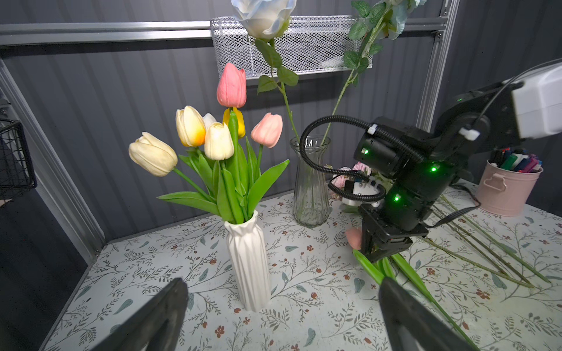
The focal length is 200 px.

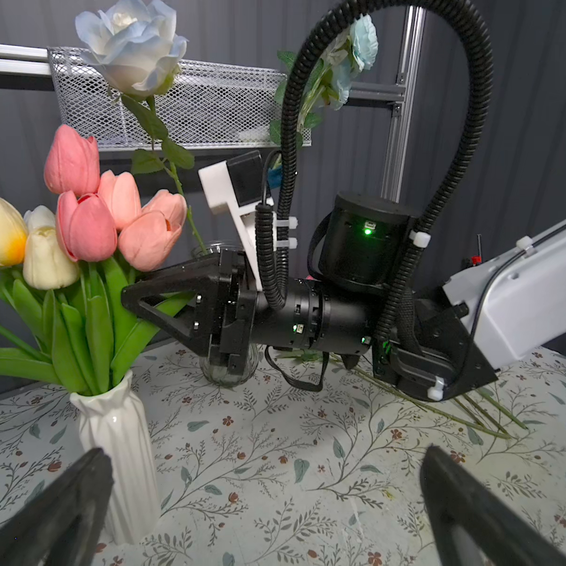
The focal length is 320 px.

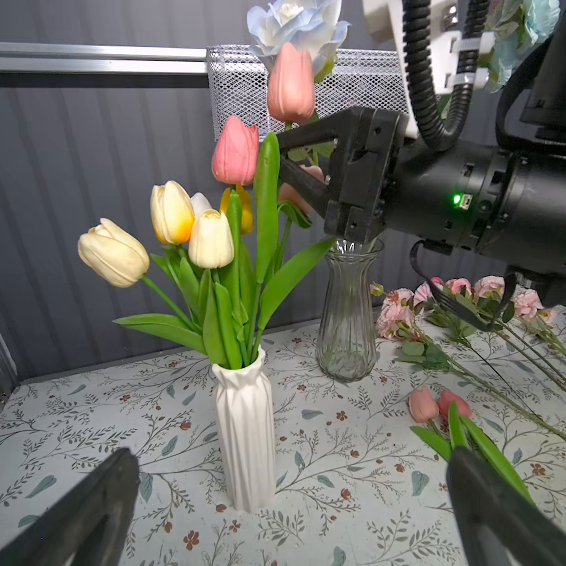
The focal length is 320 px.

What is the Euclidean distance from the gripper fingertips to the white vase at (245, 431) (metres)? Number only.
0.23
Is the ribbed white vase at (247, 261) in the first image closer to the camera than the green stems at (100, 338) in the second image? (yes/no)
No.
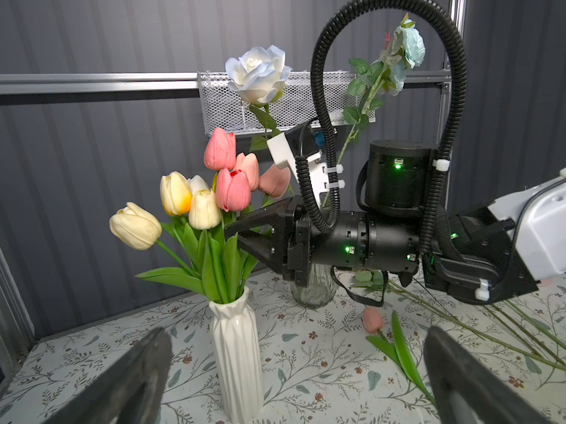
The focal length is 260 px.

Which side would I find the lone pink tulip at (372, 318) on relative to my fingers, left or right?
right
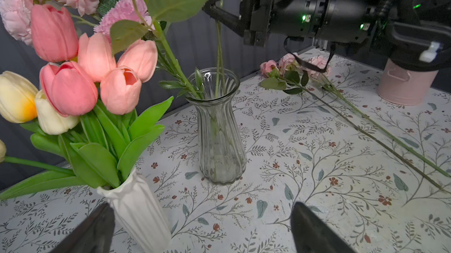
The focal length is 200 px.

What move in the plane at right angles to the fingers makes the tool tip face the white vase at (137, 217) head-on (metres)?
left: 0.09, down: 0.17
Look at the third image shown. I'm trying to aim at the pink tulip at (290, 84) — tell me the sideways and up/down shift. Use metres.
right: 0.00, up: 0.10
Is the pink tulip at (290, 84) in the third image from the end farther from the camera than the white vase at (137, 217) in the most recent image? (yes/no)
No.
